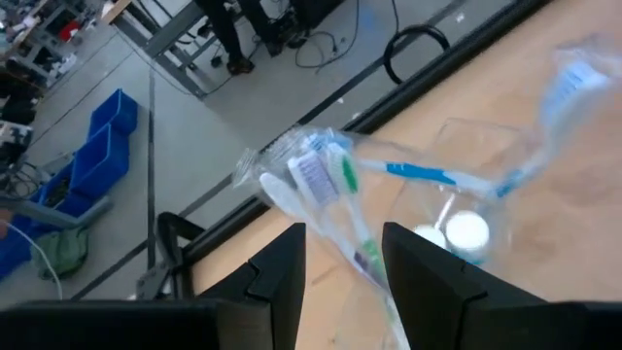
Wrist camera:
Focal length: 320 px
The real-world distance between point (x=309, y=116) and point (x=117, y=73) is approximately 141.1 inches.
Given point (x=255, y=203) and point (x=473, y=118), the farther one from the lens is point (x=255, y=203).
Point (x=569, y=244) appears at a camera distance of 8.9 inches.
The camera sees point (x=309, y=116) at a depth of 69.8 inches.
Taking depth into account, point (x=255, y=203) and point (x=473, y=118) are 10.2 inches apart.
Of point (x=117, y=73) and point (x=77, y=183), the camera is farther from point (x=117, y=73).
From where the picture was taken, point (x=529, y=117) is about 11.3 inches away.
